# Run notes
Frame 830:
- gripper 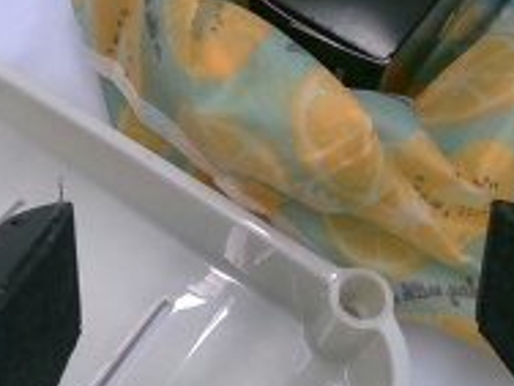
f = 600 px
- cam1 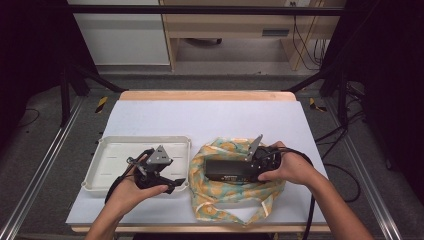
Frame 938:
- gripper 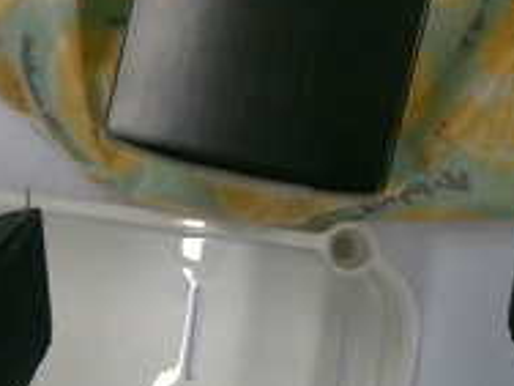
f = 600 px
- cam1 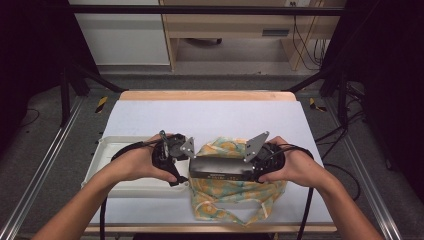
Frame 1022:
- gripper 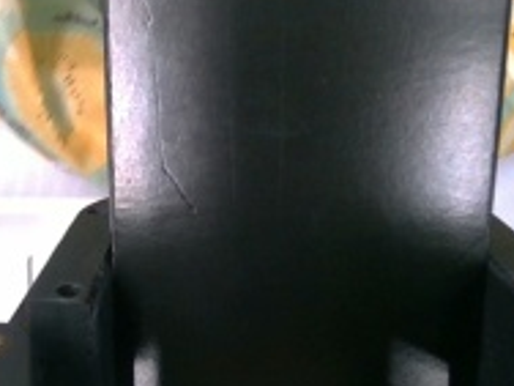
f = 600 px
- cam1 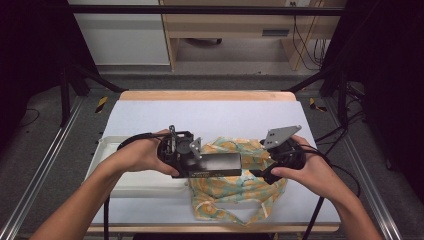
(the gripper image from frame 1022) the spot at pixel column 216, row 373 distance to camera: 8.1 cm
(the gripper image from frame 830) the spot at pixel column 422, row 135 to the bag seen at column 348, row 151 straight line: 3.9 cm
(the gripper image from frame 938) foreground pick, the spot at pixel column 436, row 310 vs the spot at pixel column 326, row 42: the spot at pixel column 326, row 42
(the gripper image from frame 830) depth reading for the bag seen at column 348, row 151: 14.5 cm
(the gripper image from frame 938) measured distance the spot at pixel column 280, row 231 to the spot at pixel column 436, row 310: 7.1 cm
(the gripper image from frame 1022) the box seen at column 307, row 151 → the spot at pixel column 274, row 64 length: 1.2 cm
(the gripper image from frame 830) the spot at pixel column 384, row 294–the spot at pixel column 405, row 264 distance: 1.6 cm
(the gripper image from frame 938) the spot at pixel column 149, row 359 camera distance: 22.1 cm
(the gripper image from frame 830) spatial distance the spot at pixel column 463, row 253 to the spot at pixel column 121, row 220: 10.7 cm
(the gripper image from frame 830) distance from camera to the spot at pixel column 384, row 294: 15.5 cm
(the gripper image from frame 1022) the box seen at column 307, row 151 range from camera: 7.7 cm
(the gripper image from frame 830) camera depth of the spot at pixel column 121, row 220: 19.8 cm
